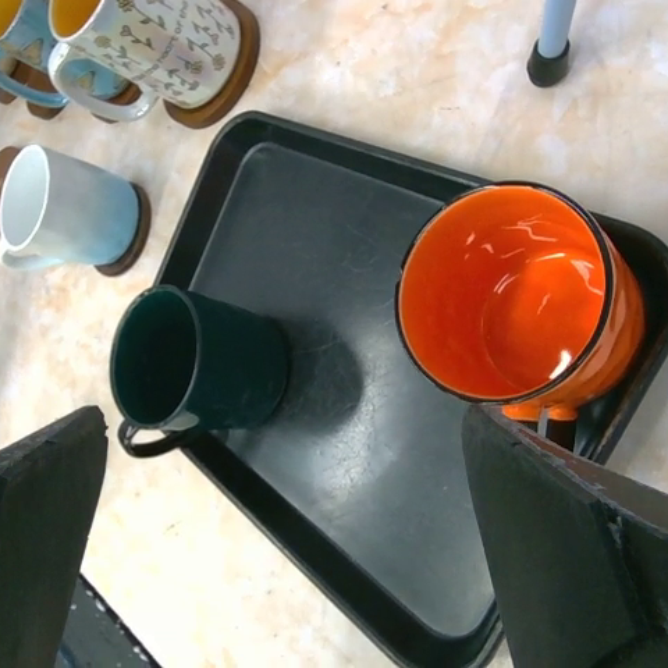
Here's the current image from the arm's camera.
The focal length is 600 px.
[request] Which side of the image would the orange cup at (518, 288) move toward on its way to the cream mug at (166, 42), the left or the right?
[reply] left
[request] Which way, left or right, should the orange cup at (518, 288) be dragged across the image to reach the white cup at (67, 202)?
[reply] left
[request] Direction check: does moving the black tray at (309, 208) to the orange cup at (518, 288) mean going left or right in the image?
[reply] right
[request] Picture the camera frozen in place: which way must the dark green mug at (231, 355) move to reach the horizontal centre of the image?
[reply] right
